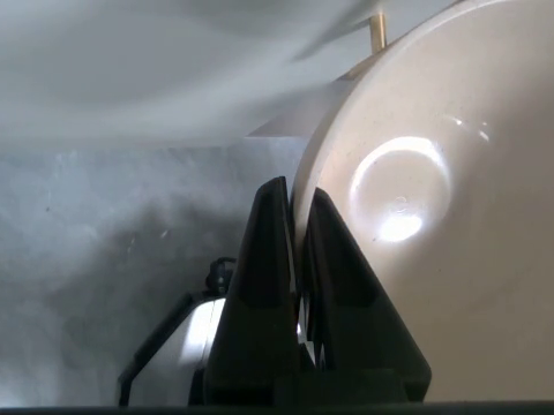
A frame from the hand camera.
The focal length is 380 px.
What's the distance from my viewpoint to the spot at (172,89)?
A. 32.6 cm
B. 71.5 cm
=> A.
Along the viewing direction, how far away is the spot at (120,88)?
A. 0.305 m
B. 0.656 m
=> A.
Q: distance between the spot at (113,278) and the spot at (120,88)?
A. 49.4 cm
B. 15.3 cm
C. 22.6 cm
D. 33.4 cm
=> A.
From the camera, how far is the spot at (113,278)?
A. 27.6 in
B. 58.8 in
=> A.
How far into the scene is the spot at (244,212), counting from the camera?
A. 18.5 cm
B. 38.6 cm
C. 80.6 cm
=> C.
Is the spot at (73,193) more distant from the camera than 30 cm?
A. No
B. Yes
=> B.
